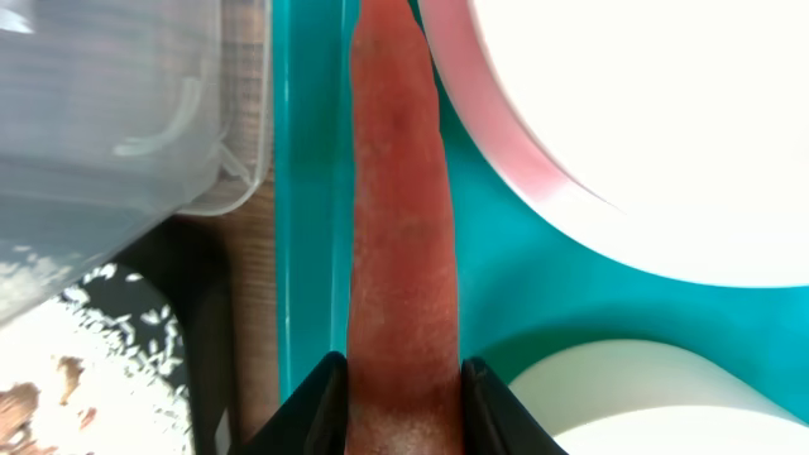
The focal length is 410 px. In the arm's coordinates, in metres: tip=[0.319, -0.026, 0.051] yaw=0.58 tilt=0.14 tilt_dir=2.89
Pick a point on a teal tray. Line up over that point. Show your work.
Teal tray: at (551, 297)
Spot straight below the gripper: (401, 374)
Offset right in the image ≈ 0.048 m
Offset up in the image ≈ -0.007 m (as if seen from straight overhead; perspective puts the point's pixel above the landing spot)
Image right, in the arm's axes = (cos(yaw), sin(yaw)) = (cos(0.58), sin(0.58)) = (0.836, 0.548)
Image up, in the arm's axes = (-sin(yaw), cos(yaw)) = (-0.548, 0.836)
Move = offset right · image right + offset up · image up = 0.048 · (0.836, 0.548) + (-0.007) · (-0.548, 0.836) = (0.044, 0.020) m
New position = tip + move = (0.319, -0.026) + (0.044, 0.020) = (0.363, -0.006) m
Distance to move = √(0.044² + 0.020²) = 0.048 m
Lined up to begin with (within 0.02 m)? 0.048 ≥ 0.02, so no
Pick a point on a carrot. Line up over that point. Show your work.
Carrot: at (402, 317)
Spot straight below the gripper: (401, 374)
Offset right in the image ≈ 0.001 m
Offset up in the image ≈ 0.020 m
Image right, in the arm's axes = (cos(yaw), sin(yaw)) = (cos(0.58), sin(0.58)) = (0.836, 0.548)
Image up, in the arm's axes = (-sin(yaw), cos(yaw)) = (-0.548, 0.836)
Move = offset right · image right + offset up · image up = 0.001 · (0.836, 0.548) + 0.020 · (-0.548, 0.836) = (-0.010, 0.017) m
New position = tip + move = (0.319, -0.026) + (-0.010, 0.017) = (0.309, -0.009) m
Distance to move = √((-0.010)² + 0.017²) = 0.01972 m
Lined up to begin with (within 0.02 m)? 0.01972 < 0.02, so yes
